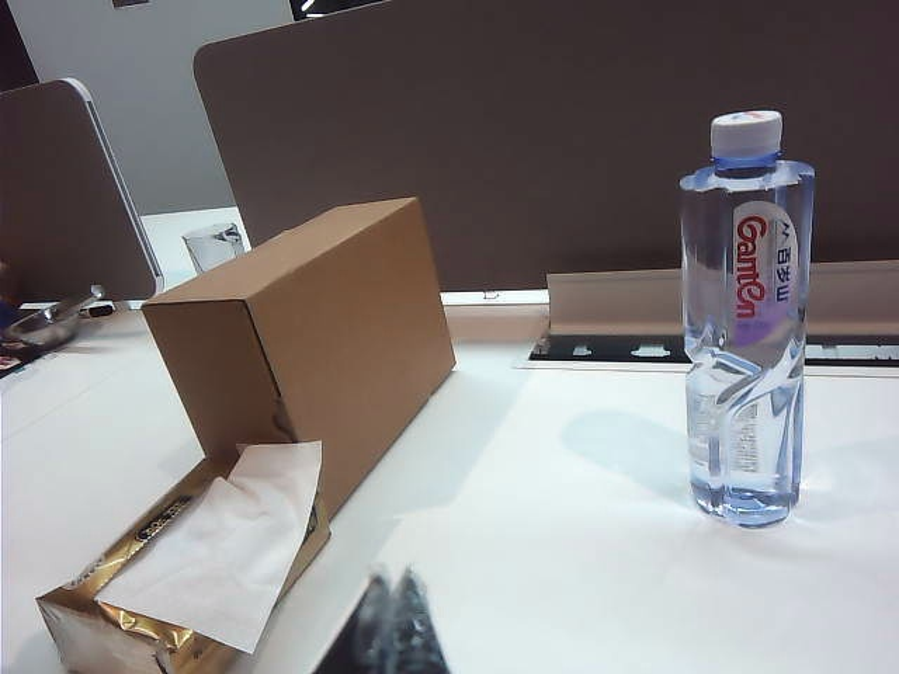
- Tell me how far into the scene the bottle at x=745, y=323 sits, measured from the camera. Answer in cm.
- That's 32.8 cm.
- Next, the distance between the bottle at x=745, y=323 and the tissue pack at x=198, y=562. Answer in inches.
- approx 12.6 in
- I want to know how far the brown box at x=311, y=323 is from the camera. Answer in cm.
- The brown box at x=311, y=323 sits about 42.9 cm away.
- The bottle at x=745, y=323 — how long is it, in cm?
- I make the bottle at x=745, y=323 about 23.5 cm.
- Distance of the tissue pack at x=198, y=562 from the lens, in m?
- Around 0.354 m.
